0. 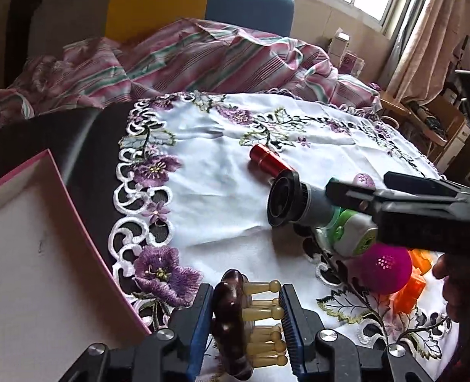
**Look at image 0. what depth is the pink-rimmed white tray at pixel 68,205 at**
16.9 centimetres.

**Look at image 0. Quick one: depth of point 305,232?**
23.9 centimetres.

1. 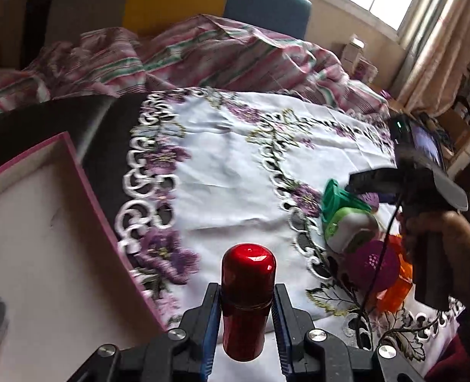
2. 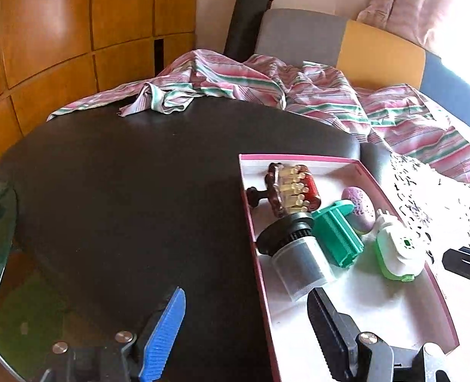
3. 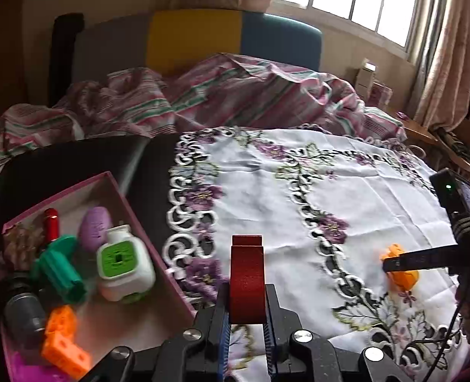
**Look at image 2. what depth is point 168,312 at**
8.9 centimetres.

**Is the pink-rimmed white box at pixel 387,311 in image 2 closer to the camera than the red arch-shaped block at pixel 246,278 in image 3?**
No.

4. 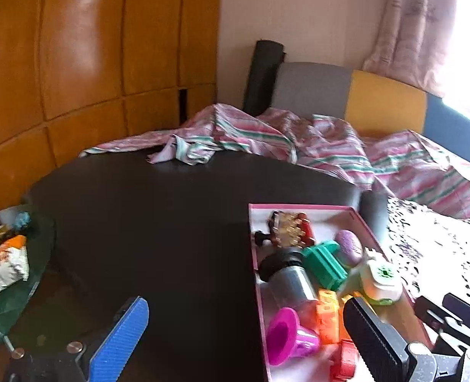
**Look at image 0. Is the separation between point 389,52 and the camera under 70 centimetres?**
No.

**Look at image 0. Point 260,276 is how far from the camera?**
19.0 centimetres.

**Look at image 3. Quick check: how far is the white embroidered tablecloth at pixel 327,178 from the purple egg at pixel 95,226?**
37.8 centimetres.

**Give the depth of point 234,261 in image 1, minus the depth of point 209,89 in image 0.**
-47.2 centimetres.

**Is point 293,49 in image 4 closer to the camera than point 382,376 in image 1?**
No.

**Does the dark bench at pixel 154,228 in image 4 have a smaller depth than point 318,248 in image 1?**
No.

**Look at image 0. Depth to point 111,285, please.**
12.9 centimetres.

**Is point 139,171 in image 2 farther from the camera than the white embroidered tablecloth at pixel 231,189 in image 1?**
Yes.

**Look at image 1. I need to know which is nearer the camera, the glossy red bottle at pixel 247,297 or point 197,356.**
Point 197,356.

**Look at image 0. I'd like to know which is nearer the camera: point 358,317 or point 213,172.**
Point 358,317.

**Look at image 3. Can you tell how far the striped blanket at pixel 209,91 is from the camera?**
69.2 centimetres.

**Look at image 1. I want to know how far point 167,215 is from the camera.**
22.3 centimetres.

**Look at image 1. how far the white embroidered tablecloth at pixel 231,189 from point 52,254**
20.5 centimetres.

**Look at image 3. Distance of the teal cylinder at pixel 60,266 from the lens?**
17.0 centimetres.

